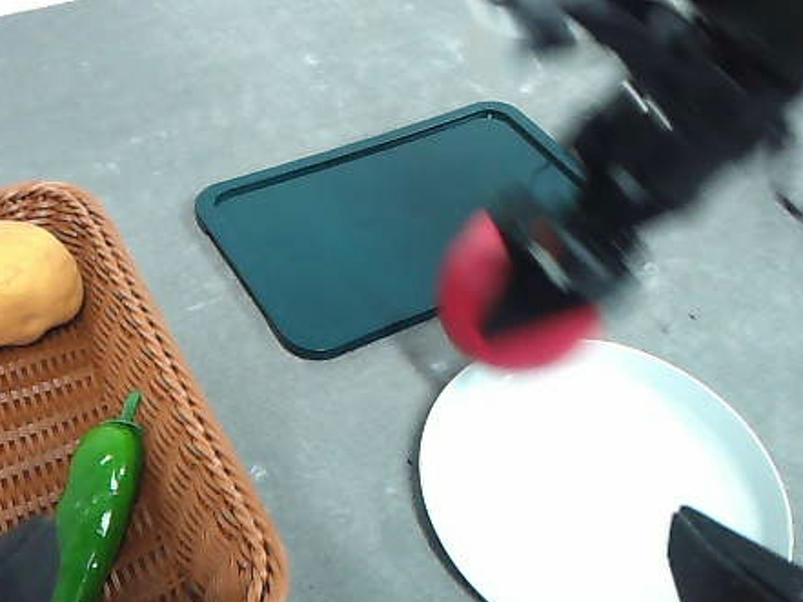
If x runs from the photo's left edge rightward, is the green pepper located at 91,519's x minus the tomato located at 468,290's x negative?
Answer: yes
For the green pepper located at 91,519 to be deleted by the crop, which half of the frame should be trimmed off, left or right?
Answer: left
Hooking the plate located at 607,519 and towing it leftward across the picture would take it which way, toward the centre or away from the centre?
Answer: toward the centre
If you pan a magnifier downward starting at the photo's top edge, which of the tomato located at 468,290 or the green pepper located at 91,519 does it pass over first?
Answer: the tomato
